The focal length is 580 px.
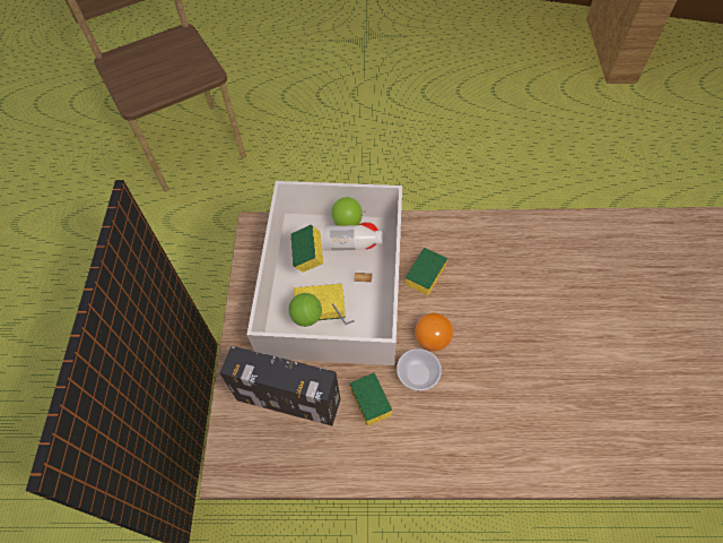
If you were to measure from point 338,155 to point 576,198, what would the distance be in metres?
1.079

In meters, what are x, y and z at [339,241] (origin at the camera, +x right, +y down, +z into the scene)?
(-0.050, -0.068, 1.312)

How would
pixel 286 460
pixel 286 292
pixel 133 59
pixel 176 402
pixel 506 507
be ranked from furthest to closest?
pixel 133 59 > pixel 506 507 > pixel 176 402 > pixel 286 292 > pixel 286 460

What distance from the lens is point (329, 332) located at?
1.297m

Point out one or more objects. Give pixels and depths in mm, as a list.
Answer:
- bottle (348, 238): 1307 mm
- sponge (371, 398): 1176 mm
- bowl (419, 369): 1245 mm

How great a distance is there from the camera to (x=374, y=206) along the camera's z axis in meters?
1.421

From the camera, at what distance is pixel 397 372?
49.07 inches

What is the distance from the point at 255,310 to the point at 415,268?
379 millimetres

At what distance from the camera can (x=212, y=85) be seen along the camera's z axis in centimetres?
229.5

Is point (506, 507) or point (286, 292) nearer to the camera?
point (286, 292)

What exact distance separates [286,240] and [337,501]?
96.5 cm

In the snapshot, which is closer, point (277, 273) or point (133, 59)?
point (277, 273)

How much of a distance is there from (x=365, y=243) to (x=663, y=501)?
138.6 centimetres

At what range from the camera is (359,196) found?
1391mm

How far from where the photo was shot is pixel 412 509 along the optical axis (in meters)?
1.887

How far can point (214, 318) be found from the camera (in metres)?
2.266

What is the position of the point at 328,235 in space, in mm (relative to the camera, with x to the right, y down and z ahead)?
(-76, -81, 1315)

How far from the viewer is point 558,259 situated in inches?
54.48
